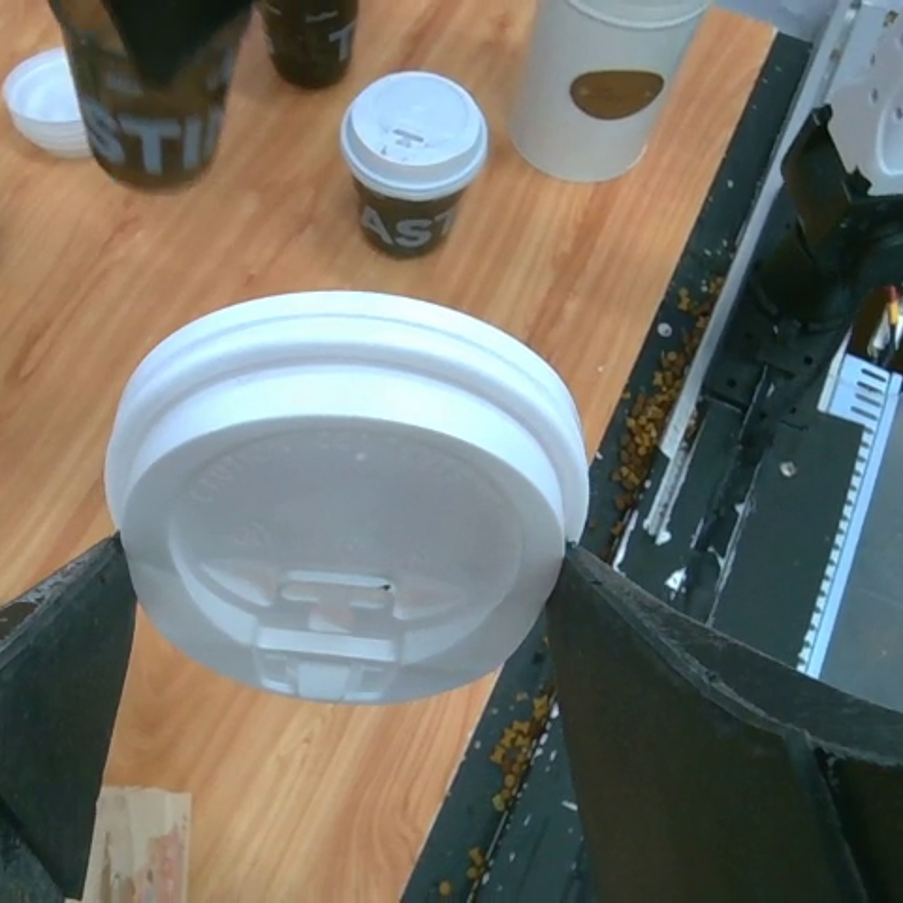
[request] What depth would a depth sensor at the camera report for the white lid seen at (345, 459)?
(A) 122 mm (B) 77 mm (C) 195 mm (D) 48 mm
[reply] A
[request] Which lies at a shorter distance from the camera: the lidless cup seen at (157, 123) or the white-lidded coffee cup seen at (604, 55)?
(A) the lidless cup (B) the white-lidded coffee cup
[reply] A
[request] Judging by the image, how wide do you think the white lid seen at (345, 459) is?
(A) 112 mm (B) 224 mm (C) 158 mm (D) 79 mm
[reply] D
